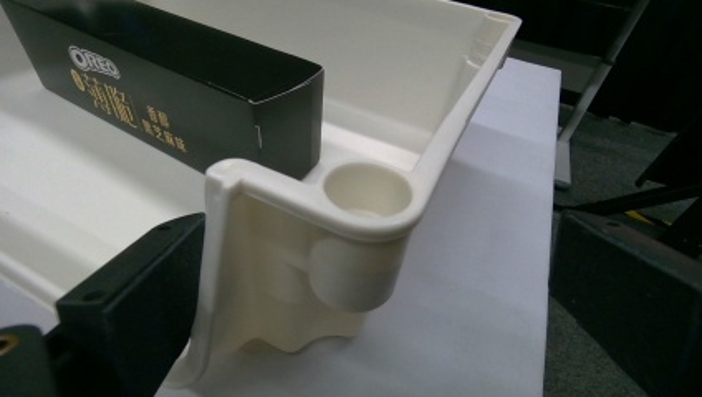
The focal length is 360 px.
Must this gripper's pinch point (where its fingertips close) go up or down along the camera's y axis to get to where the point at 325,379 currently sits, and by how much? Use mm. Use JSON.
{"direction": "down", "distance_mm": 54}

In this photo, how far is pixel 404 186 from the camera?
6.7cm

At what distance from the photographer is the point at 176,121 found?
0.17 meters

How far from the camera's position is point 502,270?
0.545 feet

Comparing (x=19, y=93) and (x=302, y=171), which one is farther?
(x=19, y=93)

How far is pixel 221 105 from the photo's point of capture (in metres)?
0.15

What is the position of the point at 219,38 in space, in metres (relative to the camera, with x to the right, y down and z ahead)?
(-0.064, -0.078, 0.176)

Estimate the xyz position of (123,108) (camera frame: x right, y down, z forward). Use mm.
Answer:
(-121, -48, 190)

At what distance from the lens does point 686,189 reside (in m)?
1.10

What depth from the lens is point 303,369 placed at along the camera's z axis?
0.398 feet

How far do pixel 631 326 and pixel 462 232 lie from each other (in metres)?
0.12

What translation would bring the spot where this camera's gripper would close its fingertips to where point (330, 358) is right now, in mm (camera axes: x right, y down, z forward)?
(-16, 49, 13)

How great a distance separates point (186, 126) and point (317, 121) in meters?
0.06

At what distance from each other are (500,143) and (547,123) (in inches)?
2.59

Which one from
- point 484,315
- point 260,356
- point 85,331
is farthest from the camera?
point 484,315

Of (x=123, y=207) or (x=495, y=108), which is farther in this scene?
(x=495, y=108)

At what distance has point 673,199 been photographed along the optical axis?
1.13 metres

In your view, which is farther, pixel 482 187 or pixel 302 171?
pixel 482 187

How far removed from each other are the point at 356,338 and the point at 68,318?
0.316 feet

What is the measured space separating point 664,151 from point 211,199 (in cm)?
150.4

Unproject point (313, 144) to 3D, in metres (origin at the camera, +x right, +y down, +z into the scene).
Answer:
(-0.019, -0.028, 0.186)

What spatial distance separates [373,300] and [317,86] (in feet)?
0.39

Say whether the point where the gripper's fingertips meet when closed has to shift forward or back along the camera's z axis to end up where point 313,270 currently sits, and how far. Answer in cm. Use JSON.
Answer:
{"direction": "back", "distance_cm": 4.0}

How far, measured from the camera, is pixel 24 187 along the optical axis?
6.46 inches

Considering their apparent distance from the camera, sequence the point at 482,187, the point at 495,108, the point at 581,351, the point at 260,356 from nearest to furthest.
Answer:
the point at 260,356, the point at 482,187, the point at 495,108, the point at 581,351

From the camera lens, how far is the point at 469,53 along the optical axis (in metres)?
0.20

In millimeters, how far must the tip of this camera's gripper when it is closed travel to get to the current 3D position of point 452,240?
78
